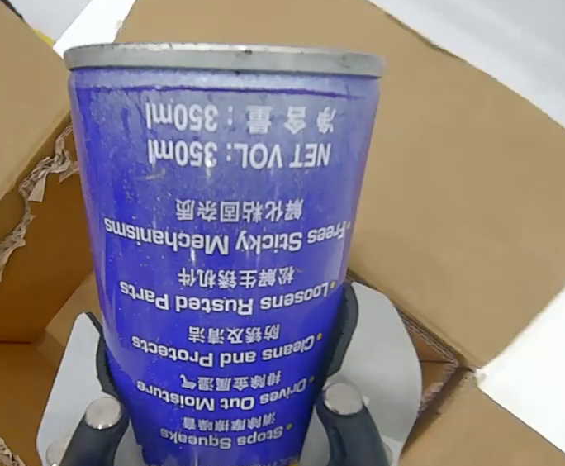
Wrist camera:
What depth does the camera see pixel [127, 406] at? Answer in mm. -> 91 mm
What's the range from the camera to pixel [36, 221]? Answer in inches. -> 11.6 in
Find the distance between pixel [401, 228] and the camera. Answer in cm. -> 23.3 cm
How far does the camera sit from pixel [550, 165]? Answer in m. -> 0.224 m
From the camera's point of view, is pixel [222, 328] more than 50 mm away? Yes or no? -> yes
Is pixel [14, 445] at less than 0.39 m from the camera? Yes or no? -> yes
